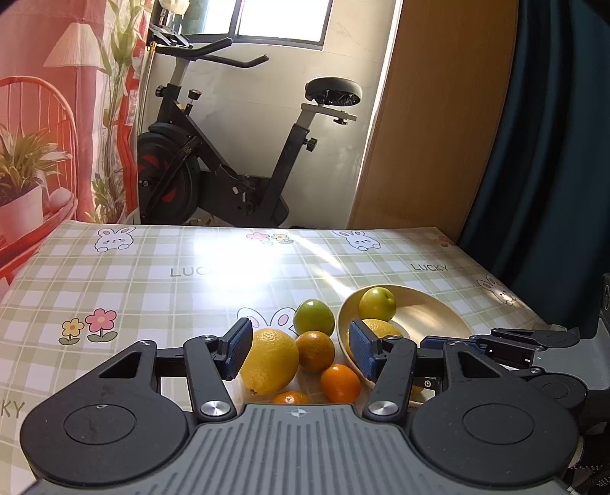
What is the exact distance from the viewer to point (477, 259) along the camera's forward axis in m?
0.661

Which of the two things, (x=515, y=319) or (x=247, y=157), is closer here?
(x=515, y=319)

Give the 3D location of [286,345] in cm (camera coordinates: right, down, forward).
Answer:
(-1.1, 7.5, 23.7)

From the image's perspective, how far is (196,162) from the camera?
106.9cm

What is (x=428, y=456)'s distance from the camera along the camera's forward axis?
4.2 cm

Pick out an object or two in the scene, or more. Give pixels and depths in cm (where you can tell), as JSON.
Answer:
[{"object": "lemon", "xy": [272, 361], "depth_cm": 22.4}, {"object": "lowest orange", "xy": [292, 398]}]

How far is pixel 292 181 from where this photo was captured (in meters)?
1.416

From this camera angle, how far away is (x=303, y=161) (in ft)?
4.503

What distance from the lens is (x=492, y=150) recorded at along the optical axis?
1.852ft

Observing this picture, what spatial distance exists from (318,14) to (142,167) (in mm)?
1123

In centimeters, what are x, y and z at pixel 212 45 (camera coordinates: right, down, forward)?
(-26.2, -63.8, 65.7)

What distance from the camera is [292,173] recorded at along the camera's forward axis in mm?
1375

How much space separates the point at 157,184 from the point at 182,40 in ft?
2.165

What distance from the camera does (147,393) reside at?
61 millimetres

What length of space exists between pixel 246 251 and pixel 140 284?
174mm

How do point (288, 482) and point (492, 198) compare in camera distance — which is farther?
point (492, 198)

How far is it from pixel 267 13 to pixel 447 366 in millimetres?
1612

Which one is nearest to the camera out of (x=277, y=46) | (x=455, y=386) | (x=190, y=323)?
(x=455, y=386)
